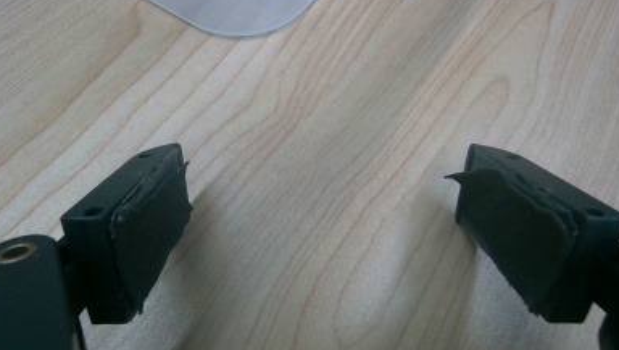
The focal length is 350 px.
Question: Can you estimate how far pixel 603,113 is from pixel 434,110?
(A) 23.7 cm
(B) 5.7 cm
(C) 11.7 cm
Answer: (B) 5.7 cm

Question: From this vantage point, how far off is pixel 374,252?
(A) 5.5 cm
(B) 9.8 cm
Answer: (B) 9.8 cm

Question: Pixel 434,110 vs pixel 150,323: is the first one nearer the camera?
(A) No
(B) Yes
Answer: (A) No

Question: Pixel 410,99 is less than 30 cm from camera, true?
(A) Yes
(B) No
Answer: (A) Yes

